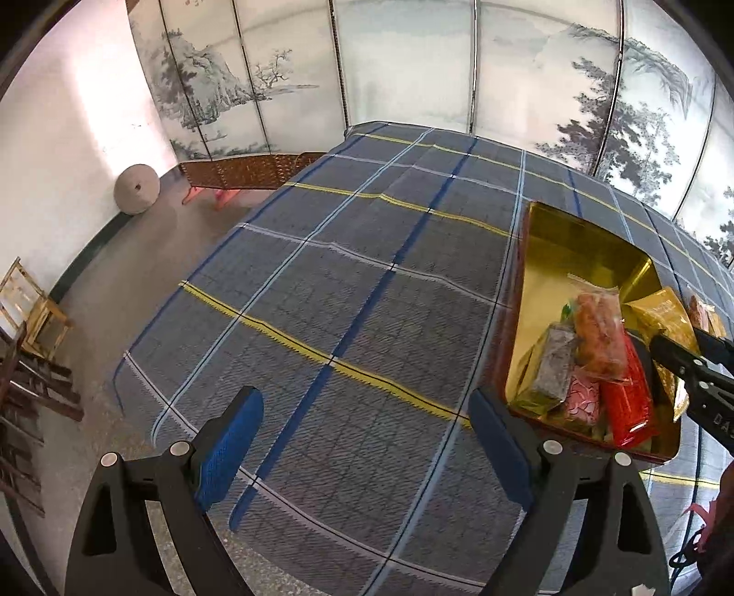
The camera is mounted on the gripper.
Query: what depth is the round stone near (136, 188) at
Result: Around 168.0 centimetres.
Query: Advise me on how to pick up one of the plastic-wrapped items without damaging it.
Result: Grip it gently and lift it straight up, so the wrapper doesn't tear and the contents aren't crushed.
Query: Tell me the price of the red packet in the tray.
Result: Can't tell from the photo.
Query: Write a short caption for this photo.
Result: Tray of wrapped snacks on a plaid-covered table
